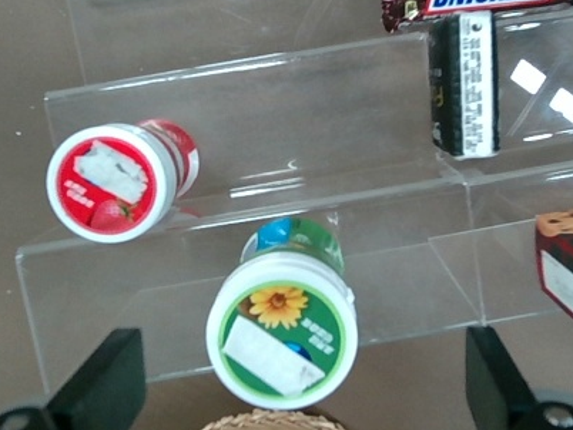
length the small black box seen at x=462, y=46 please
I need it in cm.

7.4 cm

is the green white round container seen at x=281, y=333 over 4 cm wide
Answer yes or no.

yes

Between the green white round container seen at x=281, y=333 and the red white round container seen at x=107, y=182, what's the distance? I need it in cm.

11.2 cm

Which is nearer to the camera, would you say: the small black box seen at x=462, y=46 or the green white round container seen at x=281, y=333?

the green white round container

